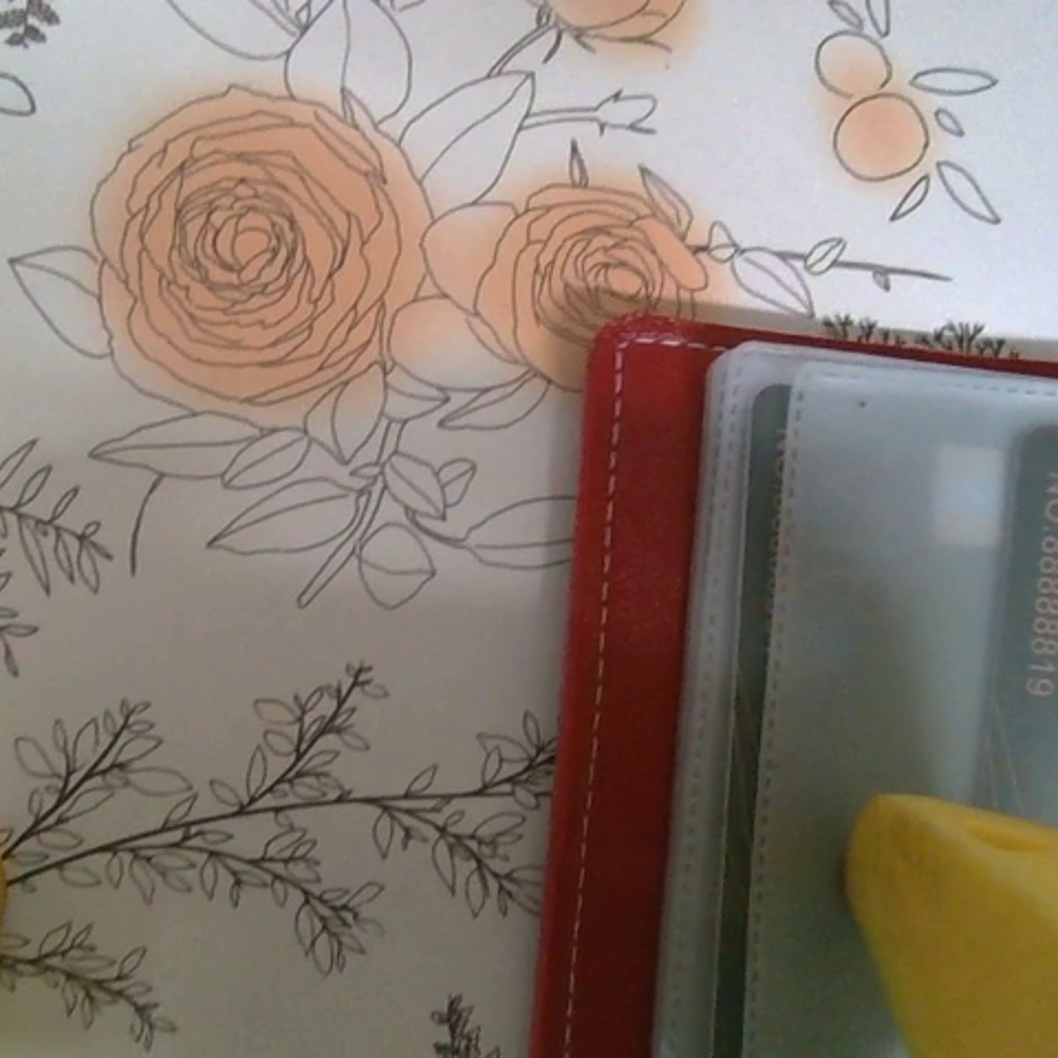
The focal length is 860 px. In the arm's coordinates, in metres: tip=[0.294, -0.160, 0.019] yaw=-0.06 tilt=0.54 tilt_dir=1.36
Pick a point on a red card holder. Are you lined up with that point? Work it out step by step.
Red card holder: pixel (642, 446)
Going straight down, the gripper lands at: (417, 829)
Error right in the picture ~ 0.024 m
Error up in the picture ~ 0.044 m
Picture right, in the arm's axes = (cos(yaw), sin(yaw)) = (cos(-0.06), sin(-0.06)) = (0.998, -0.060)
Picture up, in the arm's axes = (-sin(yaw), cos(yaw)) = (0.060, 0.998)
Move = error right * picture right + error up * picture up = 0.024 * (0.998, -0.060) + 0.044 * (0.060, 0.998) = (0.027, 0.042) m
Goal = tip + move = (0.294, -0.160) + (0.027, 0.042) = (0.321, -0.118) m
Length of the move = sqrt(0.027**2 + 0.042**2) = 0.050 m
Lined up (within 0.02 m)? 0.050 >= 0.02, so no
